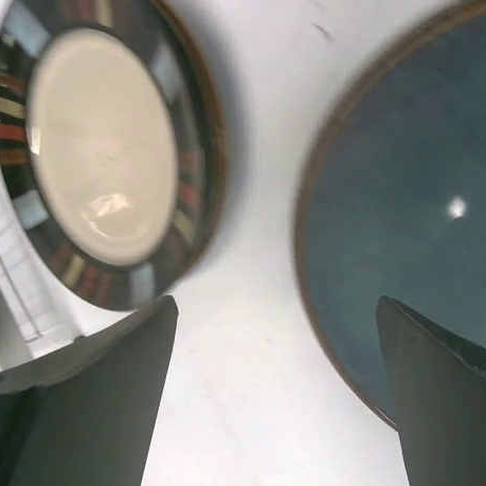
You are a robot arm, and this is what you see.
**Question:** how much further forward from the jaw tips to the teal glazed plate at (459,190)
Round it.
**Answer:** 6 cm

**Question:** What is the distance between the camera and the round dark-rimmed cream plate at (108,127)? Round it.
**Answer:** 28 cm

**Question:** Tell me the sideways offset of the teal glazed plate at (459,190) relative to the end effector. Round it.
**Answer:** 8 cm right

